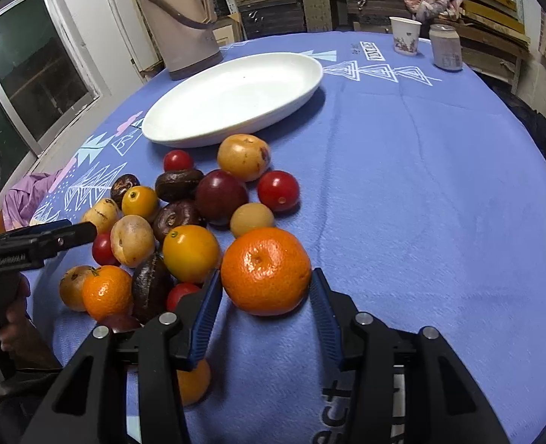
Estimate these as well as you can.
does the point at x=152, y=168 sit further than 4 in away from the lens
yes

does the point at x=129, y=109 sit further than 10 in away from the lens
yes

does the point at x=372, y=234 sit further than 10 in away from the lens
no

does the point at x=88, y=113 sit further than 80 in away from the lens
no

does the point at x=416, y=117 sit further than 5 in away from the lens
yes

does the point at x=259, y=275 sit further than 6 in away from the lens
no

